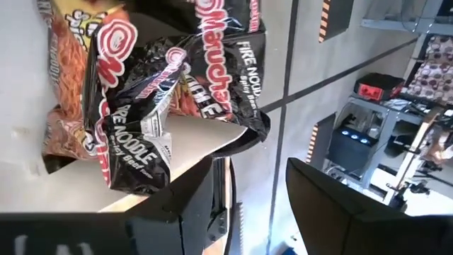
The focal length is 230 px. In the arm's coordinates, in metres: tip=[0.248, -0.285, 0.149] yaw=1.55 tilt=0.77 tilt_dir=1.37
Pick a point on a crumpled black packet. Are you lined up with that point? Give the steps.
Crumpled black packet: at (170, 93)
Where the gripper would land if lowered vertically: (169, 118)
Gap right in the image ≈ 0.001 m
Gap up in the image ≈ 0.019 m
Image right, in the arm's axes = (cos(yaw), sin(yaw)) = (cos(1.55), sin(1.55)) = (0.021, 1.000)
Image up, in the arm's axes = (-sin(yaw), cos(yaw)) = (-1.000, 0.021)
Move = gap right × image right + gap up × image up = 0.001 × (0.021, 1.000) + 0.019 × (-1.000, 0.021) = (-0.019, 0.001) m
Goal = tip + move = (0.248, -0.285) + (-0.019, 0.001) = (0.229, -0.284) m
Distance to move = √((-0.019)² + 0.001²) = 0.019 m
Lined up (within 0.02 m)? 0.019 < 0.02, so yes
